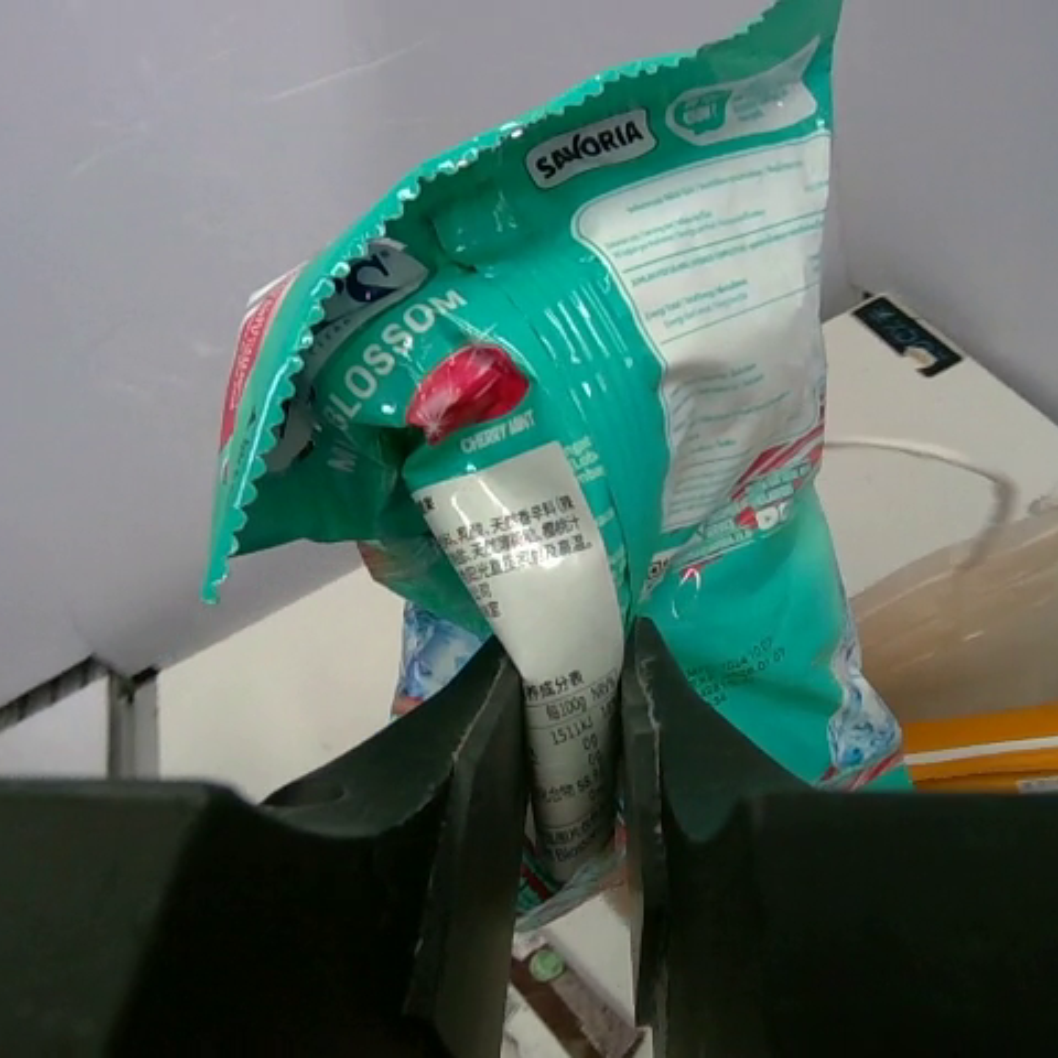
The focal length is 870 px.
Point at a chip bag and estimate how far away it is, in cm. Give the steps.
Pixel: (541, 384)
Edge pixels: (507, 124), (571, 873)
Size in the image = √((571 - 507)² + (873 - 124)²) = 752 px
Physical size ≈ 10.3 cm
Depth = focal length × physical size / size in the image = 870 × 10.3 / 752 = 11.9 cm
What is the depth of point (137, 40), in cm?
48.1
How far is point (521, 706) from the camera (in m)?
0.112
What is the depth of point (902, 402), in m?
0.659
